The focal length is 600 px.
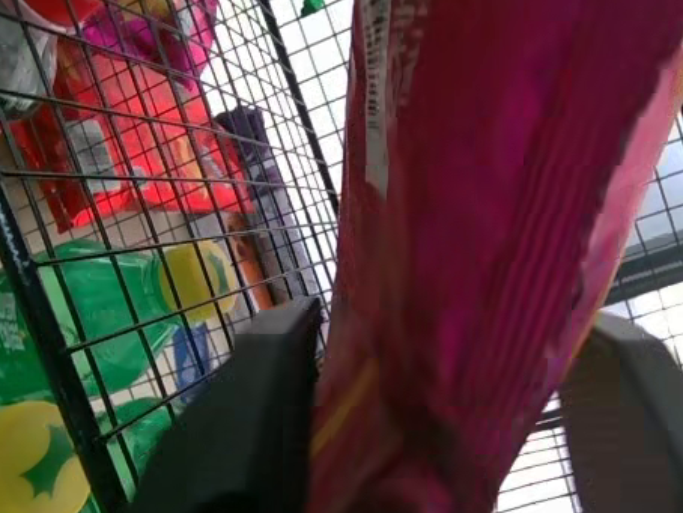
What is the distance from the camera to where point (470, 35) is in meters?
0.064

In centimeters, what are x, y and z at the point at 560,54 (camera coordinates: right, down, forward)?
(2.3, -2.1, 6.2)

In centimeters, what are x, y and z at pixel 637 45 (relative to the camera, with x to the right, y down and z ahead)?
(3.1, -2.2, 6.1)

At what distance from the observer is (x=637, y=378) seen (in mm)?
69

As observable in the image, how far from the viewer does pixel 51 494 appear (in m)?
0.146

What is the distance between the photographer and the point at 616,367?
0.236 feet

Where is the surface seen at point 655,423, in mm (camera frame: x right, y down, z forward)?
(35, 19, 63)

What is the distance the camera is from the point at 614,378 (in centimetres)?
7.1

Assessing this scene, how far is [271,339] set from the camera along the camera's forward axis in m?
0.082

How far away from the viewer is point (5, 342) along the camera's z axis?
0.227 meters

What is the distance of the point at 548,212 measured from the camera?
6.1cm

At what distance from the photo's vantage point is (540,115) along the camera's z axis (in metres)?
0.062
